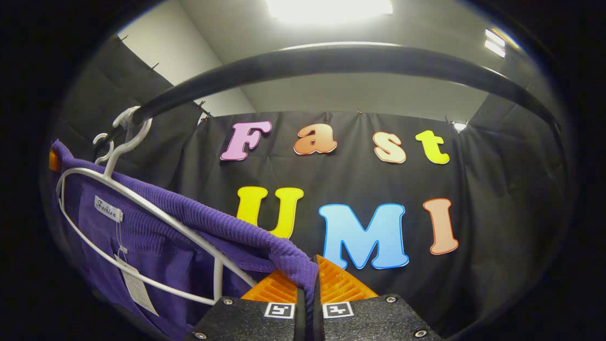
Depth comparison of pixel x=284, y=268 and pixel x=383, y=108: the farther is pixel x=383, y=108.
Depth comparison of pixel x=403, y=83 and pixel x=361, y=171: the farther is pixel x=403, y=83.
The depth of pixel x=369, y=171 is 0.79 m.
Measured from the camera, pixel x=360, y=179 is 0.78 m away.
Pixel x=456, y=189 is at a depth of 0.64 m.
